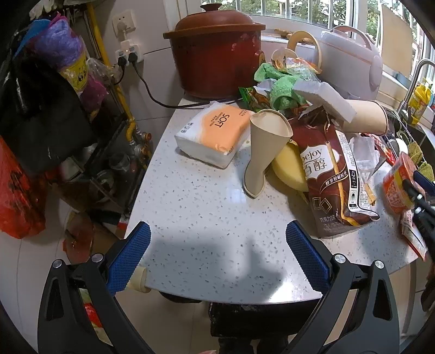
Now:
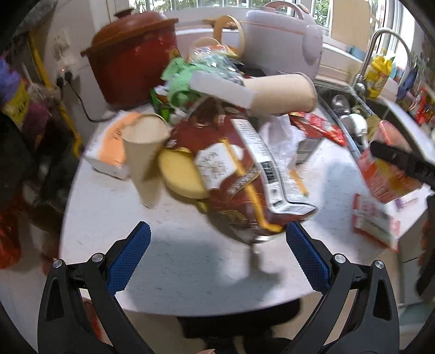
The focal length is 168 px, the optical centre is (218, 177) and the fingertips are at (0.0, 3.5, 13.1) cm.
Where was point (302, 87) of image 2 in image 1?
[379, 115]
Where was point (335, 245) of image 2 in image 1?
[388, 246]
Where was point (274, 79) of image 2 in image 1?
[361, 103]
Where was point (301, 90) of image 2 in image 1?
[379, 117]
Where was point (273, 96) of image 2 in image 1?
[361, 117]
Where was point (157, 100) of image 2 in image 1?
[252, 98]
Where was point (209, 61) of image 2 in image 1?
[305, 74]
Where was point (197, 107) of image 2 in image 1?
[309, 112]
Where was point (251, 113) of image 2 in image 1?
[344, 128]
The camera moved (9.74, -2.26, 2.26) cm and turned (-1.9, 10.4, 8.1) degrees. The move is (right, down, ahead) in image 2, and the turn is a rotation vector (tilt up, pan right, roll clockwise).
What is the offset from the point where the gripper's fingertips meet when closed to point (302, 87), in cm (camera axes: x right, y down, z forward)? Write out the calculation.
Same point in image 1: (379, 115)
Lens distortion: too large to triangulate
Estimated depth ≈ 16.9 cm
Right of the camera ≈ 10.5 cm
Down from the camera ≈ -11.3 cm
From the fingertips = (right, down, depth) - fingertips = (10.5, -11.3, 16.9) - (0.0, 3.5, 13.1) = (10.5, -14.8, 3.8) cm
Between the fingers? no
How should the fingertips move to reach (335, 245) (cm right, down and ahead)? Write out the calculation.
Same point in image 1: (388, 246)
Lens distortion: too large to triangulate
Estimated depth ≈ 16.6 cm
Right of the camera ≈ 15.3 cm
Down from the camera ≈ 8.9 cm
From the fingertips = (right, down, depth) - fingertips = (15.3, 8.9, 16.6) - (0.0, 3.5, 13.1) = (15.3, 5.4, 3.5) cm
Between the fingers? no
